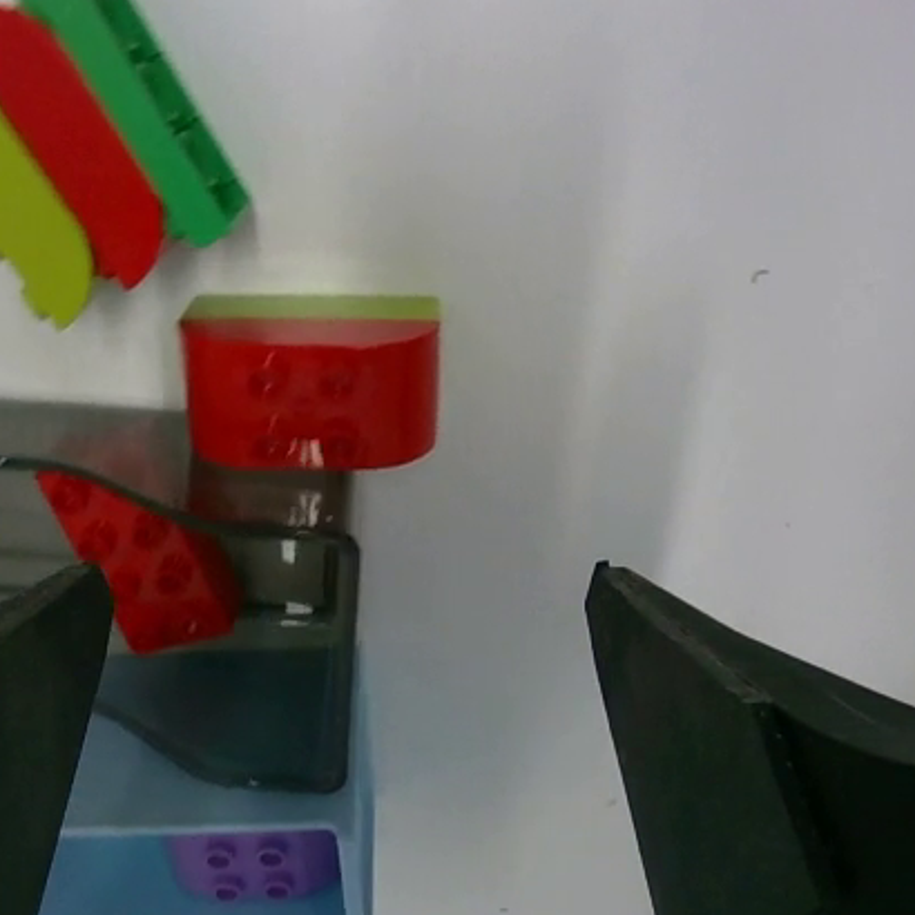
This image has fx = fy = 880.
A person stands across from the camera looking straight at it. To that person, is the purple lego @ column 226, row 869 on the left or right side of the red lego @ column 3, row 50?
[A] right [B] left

B

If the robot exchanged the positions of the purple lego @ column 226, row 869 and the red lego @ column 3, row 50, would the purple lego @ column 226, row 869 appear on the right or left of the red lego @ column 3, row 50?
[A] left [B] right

A

